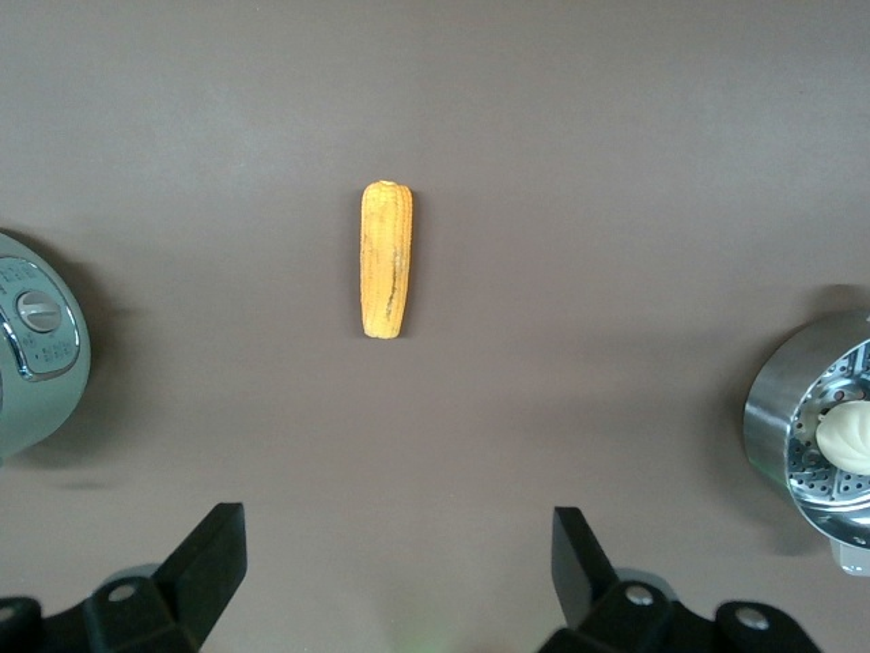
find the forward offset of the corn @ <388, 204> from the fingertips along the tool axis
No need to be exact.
Still 35 centimeters.
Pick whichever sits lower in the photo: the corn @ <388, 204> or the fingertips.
The fingertips are lower in the photo.
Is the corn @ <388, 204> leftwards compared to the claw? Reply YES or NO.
YES
